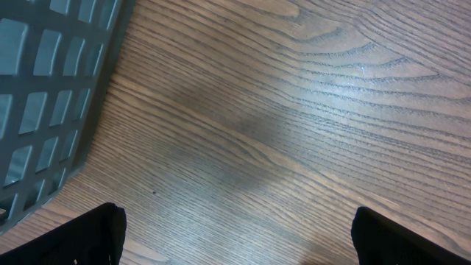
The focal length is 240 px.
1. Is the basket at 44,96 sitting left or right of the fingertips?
left
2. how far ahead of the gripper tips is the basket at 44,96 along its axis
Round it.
~7 centimetres
